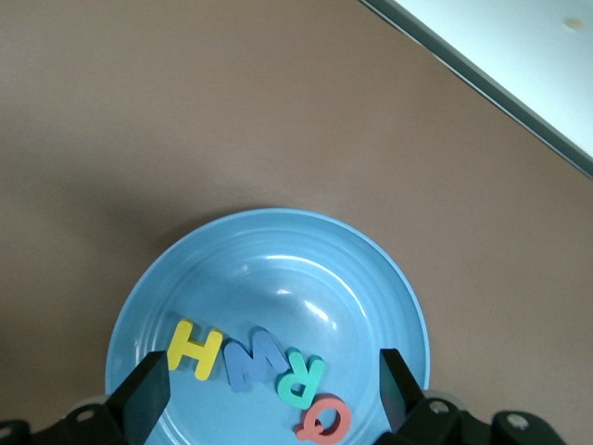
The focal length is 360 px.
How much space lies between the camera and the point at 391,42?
26.2 centimetres

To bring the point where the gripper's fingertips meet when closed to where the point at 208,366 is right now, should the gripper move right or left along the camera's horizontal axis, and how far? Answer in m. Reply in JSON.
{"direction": "left", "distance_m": 0.046}

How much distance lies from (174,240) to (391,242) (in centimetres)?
14.9

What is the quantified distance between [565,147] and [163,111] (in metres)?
0.306

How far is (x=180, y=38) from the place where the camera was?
0.237 metres

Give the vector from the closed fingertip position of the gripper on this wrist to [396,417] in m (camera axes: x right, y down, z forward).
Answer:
(0.044, 0.006, -0.042)

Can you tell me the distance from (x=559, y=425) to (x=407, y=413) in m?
0.251

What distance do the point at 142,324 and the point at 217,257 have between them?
0.194ft

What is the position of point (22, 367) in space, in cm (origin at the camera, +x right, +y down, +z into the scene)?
(-16.8, 8.7, 21.6)

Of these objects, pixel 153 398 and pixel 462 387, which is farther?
pixel 462 387

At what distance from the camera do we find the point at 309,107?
9.85 inches

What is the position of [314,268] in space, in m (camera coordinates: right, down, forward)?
(0.011, 0.030, 0.241)

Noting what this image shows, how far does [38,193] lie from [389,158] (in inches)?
9.15

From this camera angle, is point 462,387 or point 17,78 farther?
point 462,387

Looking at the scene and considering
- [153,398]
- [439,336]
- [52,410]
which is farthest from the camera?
[439,336]

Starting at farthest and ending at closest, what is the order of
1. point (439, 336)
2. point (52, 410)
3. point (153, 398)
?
point (439, 336), point (52, 410), point (153, 398)

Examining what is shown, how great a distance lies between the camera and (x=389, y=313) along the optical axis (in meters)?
0.242

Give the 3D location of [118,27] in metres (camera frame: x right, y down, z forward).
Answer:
(-0.117, -0.128, 0.231)

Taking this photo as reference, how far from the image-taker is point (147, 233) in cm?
23.1

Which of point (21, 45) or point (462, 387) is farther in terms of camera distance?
point (462, 387)

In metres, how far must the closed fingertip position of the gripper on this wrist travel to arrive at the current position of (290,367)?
0.081

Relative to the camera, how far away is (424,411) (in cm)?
10.3

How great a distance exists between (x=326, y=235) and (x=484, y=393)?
0.172 m

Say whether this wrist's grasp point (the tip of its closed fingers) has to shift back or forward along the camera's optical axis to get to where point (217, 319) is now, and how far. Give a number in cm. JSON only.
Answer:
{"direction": "forward", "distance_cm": 6.8}

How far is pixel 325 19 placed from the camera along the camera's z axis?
25.4 cm

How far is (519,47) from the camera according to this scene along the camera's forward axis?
278mm

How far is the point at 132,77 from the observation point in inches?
9.12
